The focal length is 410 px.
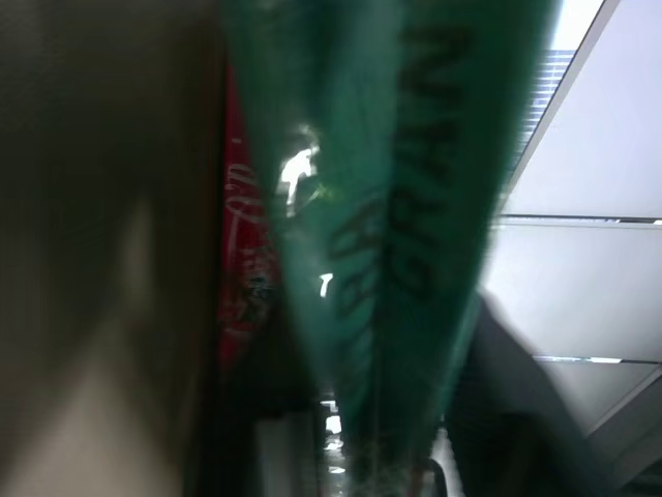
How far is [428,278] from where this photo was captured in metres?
0.063

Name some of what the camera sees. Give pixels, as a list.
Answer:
- cover (394, 206)

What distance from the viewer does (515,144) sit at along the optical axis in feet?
0.217
